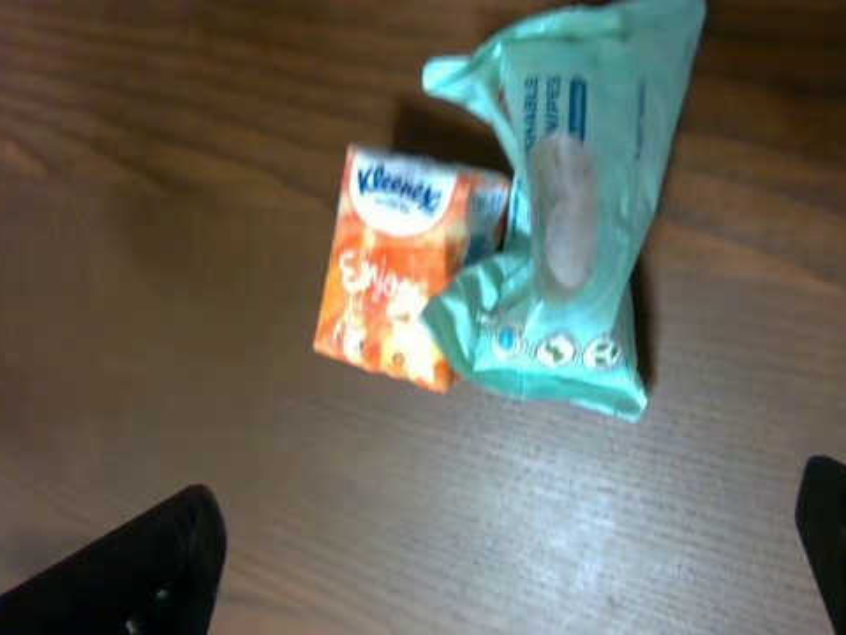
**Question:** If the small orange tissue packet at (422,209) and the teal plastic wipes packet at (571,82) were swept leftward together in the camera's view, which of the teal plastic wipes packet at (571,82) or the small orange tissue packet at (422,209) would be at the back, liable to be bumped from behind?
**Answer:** the teal plastic wipes packet

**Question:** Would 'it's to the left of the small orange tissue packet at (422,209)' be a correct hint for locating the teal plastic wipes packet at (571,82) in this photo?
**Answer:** no

